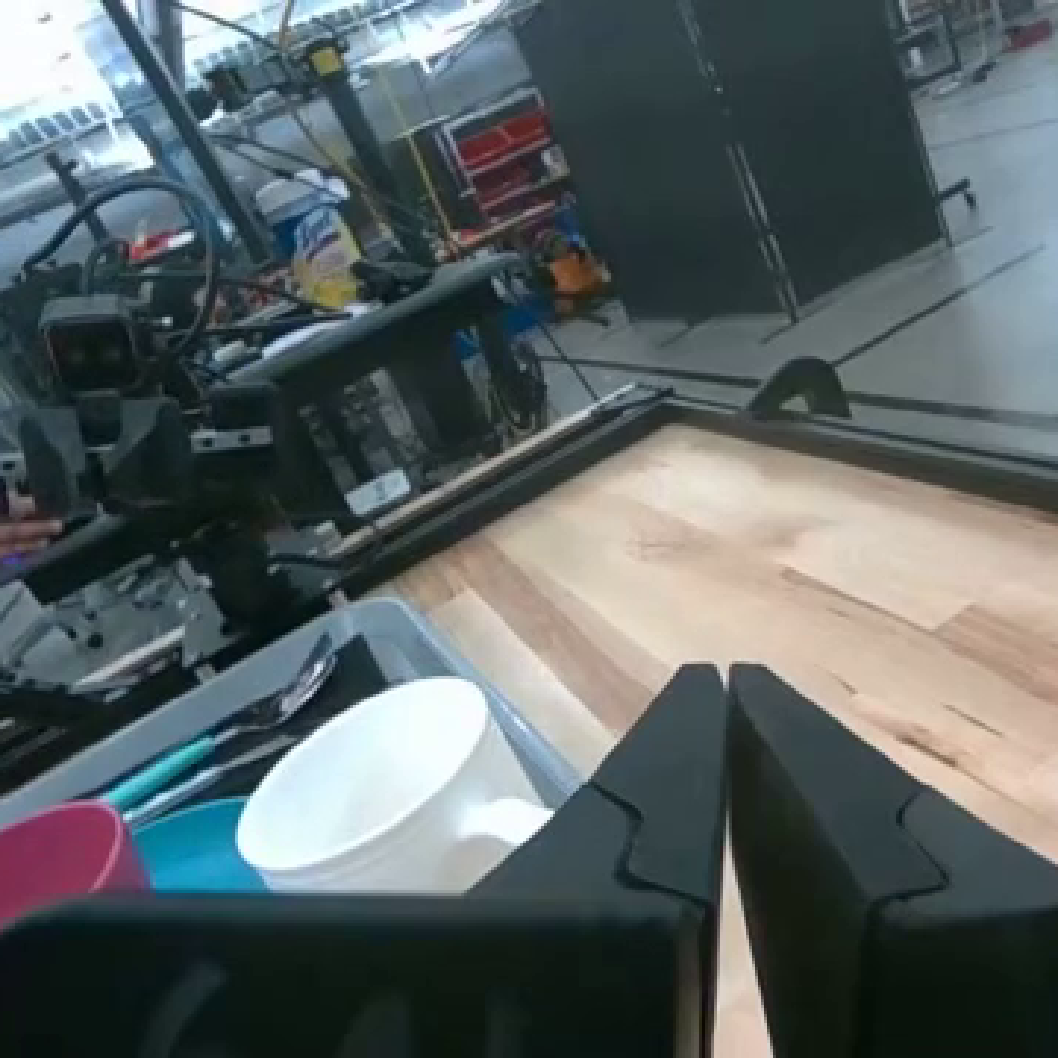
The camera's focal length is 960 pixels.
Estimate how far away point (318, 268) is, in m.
1.516
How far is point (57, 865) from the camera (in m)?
0.334
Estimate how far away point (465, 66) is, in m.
3.799
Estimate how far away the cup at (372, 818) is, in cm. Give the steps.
Physical size ~ 7.7 cm
Opposite edges: (264, 878), (506, 745)
Size in the image = sqrt((506 - 264)**2 + (878 - 745)**2) = 276 px
Depth = focal length * physical size / size in the image = 960 * 7.7 / 276 = 26.8 cm
